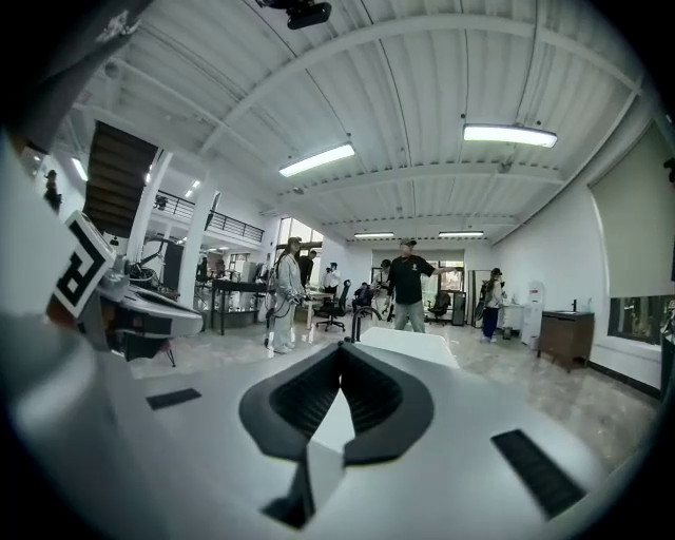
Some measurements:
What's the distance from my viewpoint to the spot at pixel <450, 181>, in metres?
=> 2.288
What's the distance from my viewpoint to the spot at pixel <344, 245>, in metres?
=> 5.960
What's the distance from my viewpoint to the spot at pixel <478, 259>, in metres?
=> 4.226
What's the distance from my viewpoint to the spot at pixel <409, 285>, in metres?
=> 2.064
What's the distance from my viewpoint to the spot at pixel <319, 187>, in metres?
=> 2.970
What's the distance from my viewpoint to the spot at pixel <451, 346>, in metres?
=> 2.593
